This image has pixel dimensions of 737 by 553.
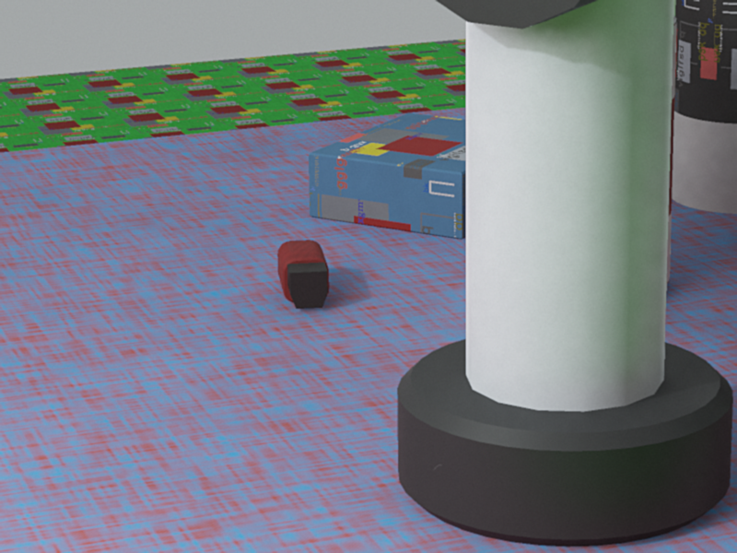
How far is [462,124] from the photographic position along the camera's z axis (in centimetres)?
102.2

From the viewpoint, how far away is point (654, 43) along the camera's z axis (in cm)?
63.3

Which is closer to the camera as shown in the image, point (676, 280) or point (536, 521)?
point (536, 521)

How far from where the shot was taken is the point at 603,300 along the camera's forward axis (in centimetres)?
64.6

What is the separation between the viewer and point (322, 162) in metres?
0.974

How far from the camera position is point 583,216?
2.088 feet

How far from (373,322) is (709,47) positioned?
0.723 feet

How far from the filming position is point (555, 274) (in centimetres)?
64.2

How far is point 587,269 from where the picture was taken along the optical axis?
641mm

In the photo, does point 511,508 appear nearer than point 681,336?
Yes

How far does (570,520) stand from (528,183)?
9.6cm

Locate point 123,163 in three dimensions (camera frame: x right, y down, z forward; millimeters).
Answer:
(-117, -54, 1081)

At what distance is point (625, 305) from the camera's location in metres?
0.648

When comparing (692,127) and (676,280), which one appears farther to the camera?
(692,127)

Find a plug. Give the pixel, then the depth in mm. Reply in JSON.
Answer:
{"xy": [303, 273], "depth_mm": 853}

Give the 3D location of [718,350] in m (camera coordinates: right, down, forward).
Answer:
(0.125, 0.027, 0.809)

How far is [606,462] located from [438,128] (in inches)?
15.73

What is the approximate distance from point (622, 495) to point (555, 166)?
0.095m
